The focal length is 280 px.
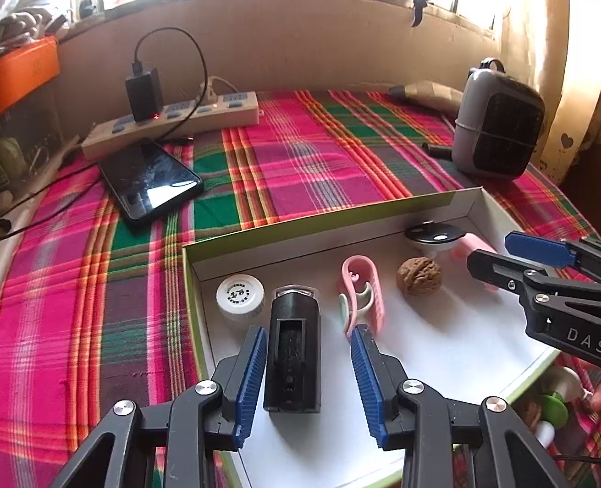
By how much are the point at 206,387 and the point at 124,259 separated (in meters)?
0.16

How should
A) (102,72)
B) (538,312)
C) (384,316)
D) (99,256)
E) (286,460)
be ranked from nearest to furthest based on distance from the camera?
(538,312), (286,460), (384,316), (99,256), (102,72)

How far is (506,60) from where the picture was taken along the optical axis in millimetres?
360

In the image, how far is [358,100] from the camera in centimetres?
43.6

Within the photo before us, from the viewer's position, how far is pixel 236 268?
7.02 inches

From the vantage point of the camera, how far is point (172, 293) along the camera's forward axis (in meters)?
0.17

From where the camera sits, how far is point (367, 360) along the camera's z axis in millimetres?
91

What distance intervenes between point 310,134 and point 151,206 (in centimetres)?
20.4

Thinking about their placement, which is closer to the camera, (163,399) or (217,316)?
(163,399)

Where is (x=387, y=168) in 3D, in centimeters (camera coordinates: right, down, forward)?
(9.1, -8.1, 28.2)

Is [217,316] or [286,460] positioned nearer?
[286,460]

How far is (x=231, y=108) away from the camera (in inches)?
12.77

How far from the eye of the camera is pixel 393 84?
1.640 feet

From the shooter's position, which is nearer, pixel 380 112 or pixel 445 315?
pixel 445 315

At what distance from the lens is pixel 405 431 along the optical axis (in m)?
0.06

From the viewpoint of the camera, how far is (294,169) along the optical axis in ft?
0.88

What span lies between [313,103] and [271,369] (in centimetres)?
40.4

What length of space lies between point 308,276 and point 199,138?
23.8 cm

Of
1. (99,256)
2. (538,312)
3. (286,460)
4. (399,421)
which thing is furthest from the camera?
(99,256)

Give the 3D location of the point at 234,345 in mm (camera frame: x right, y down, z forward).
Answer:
(-37, 56, 148)

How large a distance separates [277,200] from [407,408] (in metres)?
0.19

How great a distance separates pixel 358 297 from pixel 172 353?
0.373 feet

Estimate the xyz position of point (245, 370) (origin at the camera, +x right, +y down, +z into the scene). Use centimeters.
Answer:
(-1.8, 4.1, 8.6)
